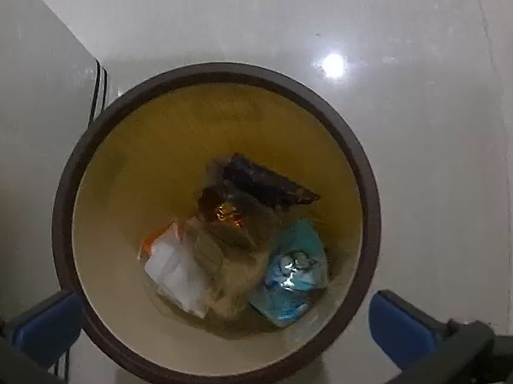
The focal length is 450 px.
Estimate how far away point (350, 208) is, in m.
0.345
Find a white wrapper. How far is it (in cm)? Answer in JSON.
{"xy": [175, 272], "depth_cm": 44.4}
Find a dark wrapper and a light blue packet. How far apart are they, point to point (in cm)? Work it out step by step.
Dark wrapper: pixel (268, 186), depth: about 45.4 cm
Light blue packet: pixel (295, 272), depth: about 42.9 cm
Offset across the image: about 8.9 cm
Depth offset = 45.4 - 42.9 = 2.5 cm
Straight-line distance = sqrt(offset across the image^2 + depth offset^2) = sqrt(8.9^2 + 2.5^2) = 9.2 cm
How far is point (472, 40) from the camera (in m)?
0.567
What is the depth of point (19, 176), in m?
0.442
